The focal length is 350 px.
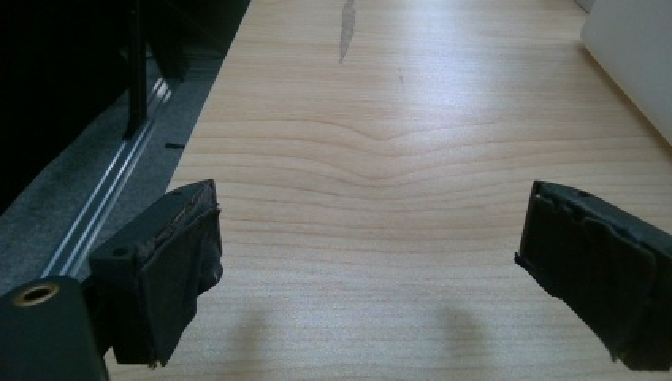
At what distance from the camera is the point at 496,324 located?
0.357 ft

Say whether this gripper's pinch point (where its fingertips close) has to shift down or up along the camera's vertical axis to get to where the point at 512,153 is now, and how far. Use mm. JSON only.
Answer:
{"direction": "up", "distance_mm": 25}

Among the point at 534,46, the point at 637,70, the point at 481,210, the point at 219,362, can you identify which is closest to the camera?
the point at 219,362

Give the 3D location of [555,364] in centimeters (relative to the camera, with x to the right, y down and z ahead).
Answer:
(6.5, 5.2, 10.2)

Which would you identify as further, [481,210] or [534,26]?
[534,26]

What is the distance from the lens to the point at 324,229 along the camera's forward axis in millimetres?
131

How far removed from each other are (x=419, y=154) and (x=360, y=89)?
2.17 inches

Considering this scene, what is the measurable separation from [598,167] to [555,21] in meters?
0.146

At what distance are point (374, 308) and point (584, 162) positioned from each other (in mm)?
120

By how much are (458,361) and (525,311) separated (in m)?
0.029

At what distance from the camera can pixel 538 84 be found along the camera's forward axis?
0.192m

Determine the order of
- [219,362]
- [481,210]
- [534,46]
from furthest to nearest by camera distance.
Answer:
1. [534,46]
2. [481,210]
3. [219,362]

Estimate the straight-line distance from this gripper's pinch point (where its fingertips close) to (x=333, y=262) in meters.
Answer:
0.023

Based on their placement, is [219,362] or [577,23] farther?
[577,23]

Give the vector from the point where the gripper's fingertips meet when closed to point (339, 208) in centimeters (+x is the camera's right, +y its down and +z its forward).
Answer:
(-0.8, 0.0, 2.4)

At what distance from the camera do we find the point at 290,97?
0.183 m

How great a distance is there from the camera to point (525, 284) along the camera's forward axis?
11.7cm

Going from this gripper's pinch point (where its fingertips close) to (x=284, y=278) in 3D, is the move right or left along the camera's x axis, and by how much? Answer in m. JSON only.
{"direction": "left", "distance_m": 0.027}

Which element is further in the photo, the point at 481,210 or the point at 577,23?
the point at 577,23

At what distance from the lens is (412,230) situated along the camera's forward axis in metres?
0.131

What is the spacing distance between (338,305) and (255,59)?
157mm

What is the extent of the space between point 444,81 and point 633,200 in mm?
104

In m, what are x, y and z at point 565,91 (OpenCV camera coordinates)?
(0.126, -0.055, 0.189)

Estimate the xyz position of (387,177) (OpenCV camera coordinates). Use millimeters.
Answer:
(22, -6, 148)

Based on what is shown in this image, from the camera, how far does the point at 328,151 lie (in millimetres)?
157

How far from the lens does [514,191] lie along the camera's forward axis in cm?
14.3

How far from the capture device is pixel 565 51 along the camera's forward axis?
0.215 m
